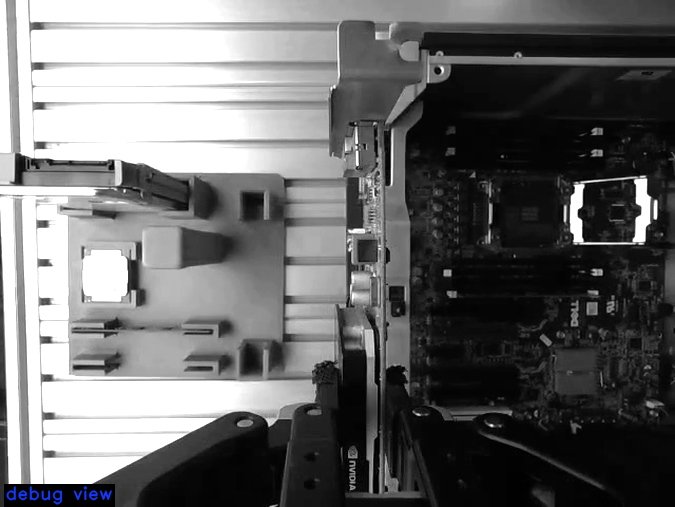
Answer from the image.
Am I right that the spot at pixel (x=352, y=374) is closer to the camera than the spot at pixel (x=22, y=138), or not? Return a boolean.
true
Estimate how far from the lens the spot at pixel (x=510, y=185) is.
The spot at pixel (x=510, y=185) has a depth from the camera of 0.41 metres.
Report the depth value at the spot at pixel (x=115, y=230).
The spot at pixel (x=115, y=230) has a depth from the camera of 0.42 metres.
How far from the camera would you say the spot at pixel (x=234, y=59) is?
The camera depth at the spot at pixel (x=234, y=59) is 0.42 metres.
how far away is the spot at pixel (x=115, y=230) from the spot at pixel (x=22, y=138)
The spot at pixel (x=22, y=138) and the spot at pixel (x=115, y=230) are 0.13 metres apart.
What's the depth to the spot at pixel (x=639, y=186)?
From where the picture was taken, the spot at pixel (x=639, y=186) is about 0.37 metres away.
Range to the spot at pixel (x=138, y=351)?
In camera coordinates, the spot at pixel (x=138, y=351) has a depth of 0.42 metres.
